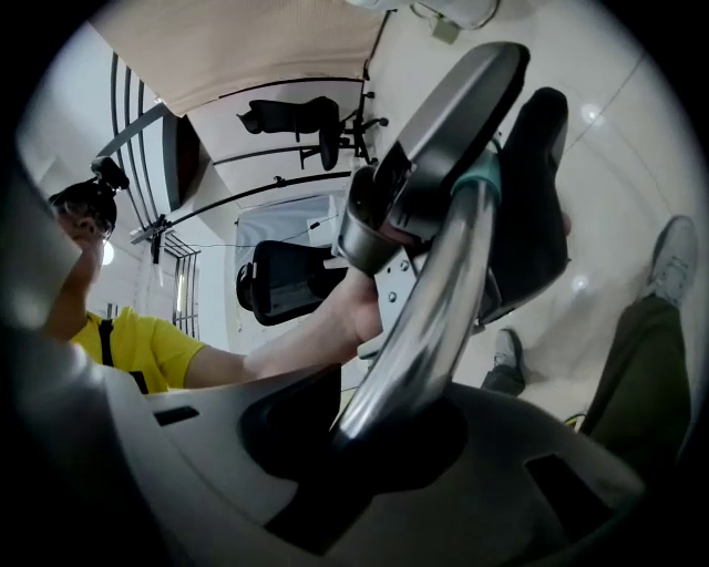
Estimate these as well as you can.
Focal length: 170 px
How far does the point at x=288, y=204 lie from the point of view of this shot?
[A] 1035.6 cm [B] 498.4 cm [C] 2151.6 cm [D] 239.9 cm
[D]
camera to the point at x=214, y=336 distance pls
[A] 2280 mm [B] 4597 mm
[A]
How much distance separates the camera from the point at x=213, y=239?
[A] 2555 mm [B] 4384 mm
[A]
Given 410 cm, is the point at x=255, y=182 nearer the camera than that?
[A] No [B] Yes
[B]
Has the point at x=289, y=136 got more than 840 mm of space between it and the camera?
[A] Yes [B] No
[A]
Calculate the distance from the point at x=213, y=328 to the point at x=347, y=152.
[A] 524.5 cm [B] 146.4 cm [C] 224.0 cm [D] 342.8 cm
[D]
